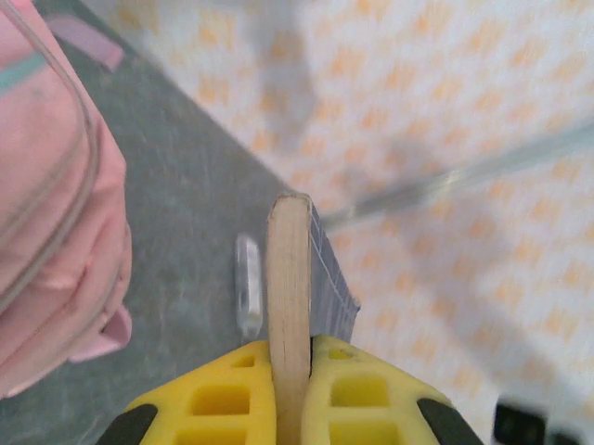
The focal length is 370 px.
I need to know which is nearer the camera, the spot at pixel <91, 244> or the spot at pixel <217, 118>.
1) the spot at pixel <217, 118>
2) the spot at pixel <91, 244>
2
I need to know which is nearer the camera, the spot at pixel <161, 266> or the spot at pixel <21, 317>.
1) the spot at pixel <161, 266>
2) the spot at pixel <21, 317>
2
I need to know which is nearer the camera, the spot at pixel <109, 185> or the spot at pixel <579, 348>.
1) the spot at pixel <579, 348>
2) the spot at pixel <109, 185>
2
